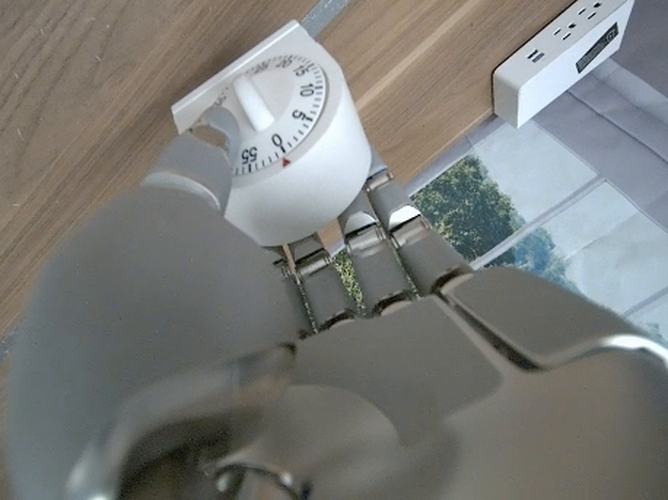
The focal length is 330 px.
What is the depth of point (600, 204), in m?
0.402
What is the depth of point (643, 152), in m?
0.400
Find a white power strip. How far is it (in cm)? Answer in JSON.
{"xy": [575, 43], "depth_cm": 36.7}
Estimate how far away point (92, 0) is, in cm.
21.2
